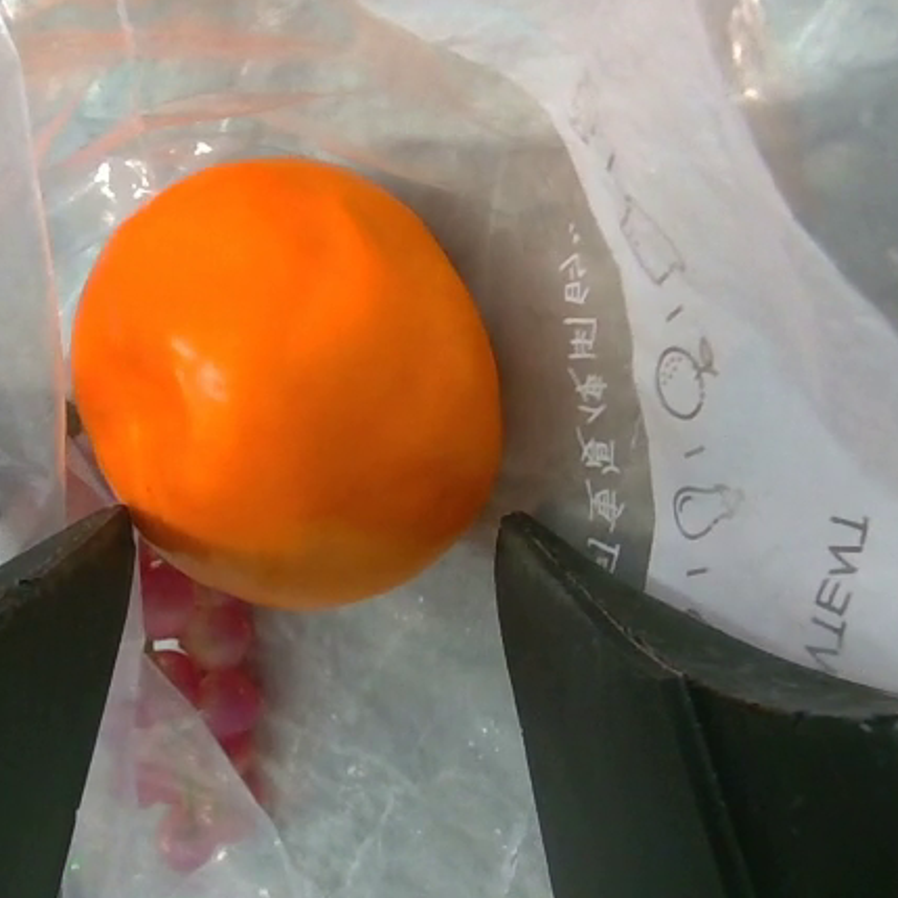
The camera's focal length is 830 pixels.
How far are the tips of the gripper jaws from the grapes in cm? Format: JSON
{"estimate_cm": 9.3}
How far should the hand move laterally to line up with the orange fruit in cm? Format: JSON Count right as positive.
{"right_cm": -0.3}
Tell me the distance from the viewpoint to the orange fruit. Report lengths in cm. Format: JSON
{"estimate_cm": 11.9}
